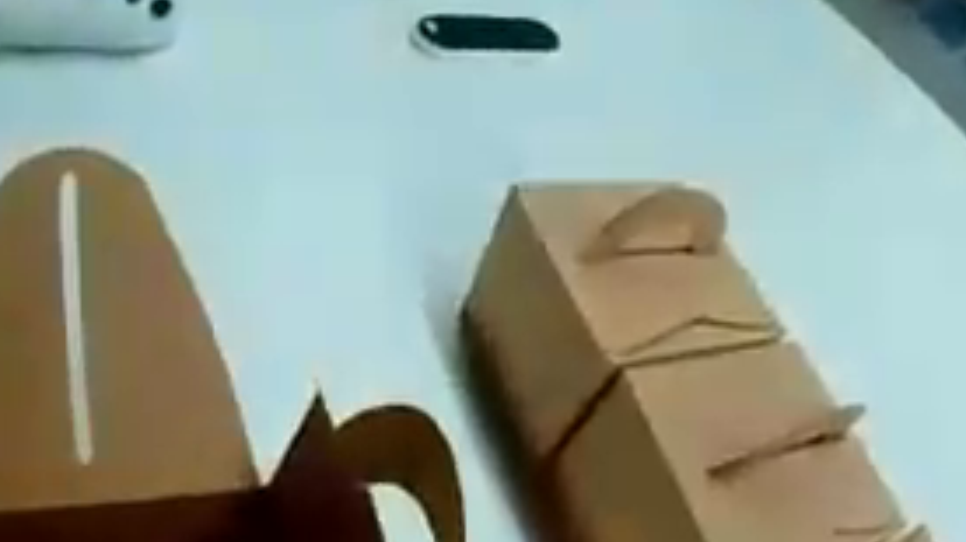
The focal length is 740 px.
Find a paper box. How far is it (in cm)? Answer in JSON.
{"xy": [603, 277], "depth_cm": 27.7}
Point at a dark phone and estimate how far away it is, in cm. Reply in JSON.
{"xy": [456, 33], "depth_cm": 53.7}
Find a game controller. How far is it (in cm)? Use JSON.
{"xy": [124, 12], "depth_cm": 41.7}
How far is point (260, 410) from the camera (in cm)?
29.2
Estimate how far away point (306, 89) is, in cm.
45.7
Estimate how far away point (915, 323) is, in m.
0.463
